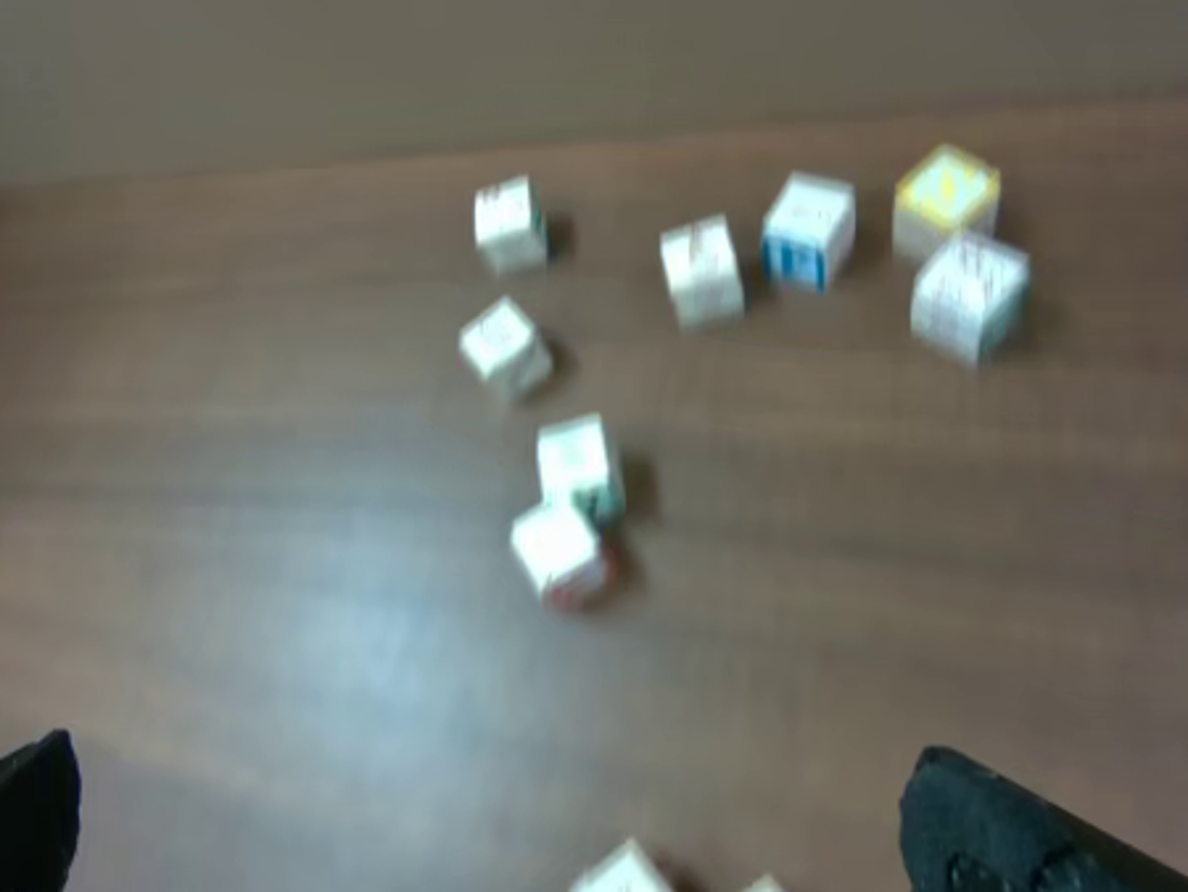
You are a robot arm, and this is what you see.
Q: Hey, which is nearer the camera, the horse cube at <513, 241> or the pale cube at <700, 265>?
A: the pale cube
